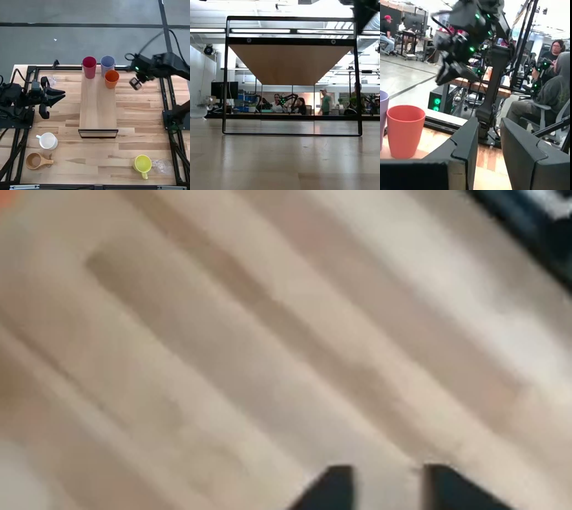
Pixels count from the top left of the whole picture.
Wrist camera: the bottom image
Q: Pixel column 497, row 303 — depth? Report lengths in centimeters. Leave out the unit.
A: 42
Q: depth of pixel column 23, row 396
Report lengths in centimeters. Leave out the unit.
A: 37
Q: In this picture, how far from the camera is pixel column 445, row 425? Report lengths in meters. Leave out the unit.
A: 0.40
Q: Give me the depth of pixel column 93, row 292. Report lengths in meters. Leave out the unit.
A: 0.38
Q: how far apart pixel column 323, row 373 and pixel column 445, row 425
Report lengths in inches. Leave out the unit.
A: 3
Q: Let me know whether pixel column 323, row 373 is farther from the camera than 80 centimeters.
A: no
